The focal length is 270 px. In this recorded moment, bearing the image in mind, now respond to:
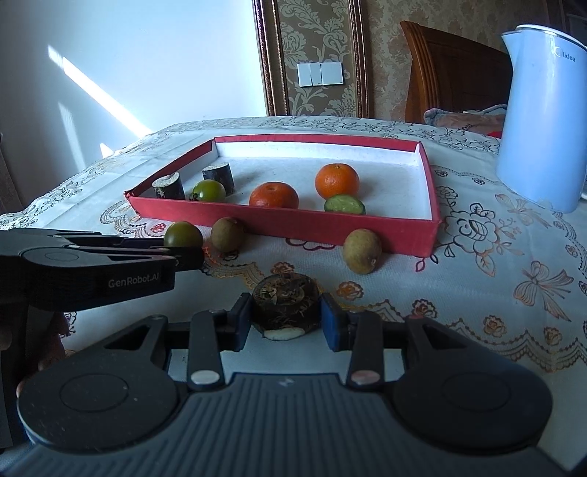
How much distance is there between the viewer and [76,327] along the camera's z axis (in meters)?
0.162

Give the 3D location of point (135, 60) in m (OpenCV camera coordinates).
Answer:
(-0.544, -0.623, 0.730)

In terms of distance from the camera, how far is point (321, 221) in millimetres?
201

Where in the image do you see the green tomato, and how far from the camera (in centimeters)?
(183, 235), 20.7 centimeters

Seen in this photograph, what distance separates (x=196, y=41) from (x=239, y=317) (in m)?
1.004

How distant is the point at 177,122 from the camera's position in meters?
0.904

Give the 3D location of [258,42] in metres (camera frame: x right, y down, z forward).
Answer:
(-0.091, -0.643, 0.757)

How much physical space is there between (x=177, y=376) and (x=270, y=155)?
1.078ft

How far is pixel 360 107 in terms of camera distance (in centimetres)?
97.9

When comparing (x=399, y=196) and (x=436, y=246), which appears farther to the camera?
(x=399, y=196)

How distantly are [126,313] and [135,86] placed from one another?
3.128 ft

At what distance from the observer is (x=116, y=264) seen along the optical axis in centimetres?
10.4

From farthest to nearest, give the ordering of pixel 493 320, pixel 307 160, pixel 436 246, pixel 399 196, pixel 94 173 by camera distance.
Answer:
1. pixel 94 173
2. pixel 307 160
3. pixel 399 196
4. pixel 436 246
5. pixel 493 320

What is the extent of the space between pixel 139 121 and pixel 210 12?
0.481 meters

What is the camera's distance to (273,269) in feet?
0.664

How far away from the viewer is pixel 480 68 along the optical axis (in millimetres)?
937

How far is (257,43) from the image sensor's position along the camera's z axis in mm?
764

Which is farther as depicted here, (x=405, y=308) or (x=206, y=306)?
(x=206, y=306)
